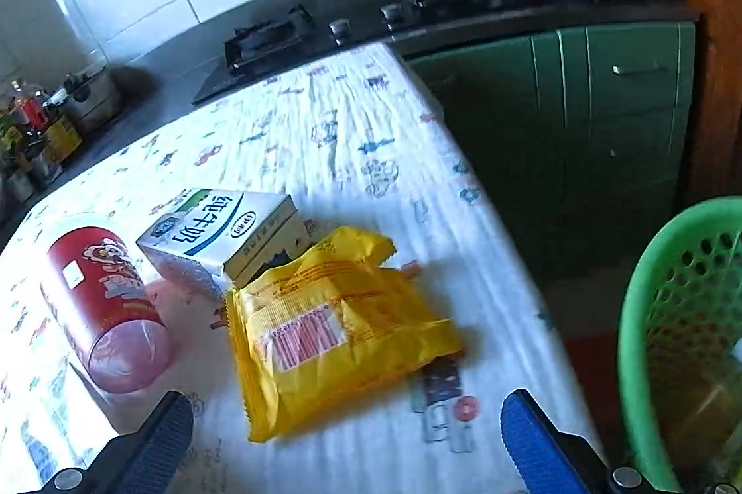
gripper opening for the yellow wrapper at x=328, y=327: 0.09 m
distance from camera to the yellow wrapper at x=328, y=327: 0.18 m
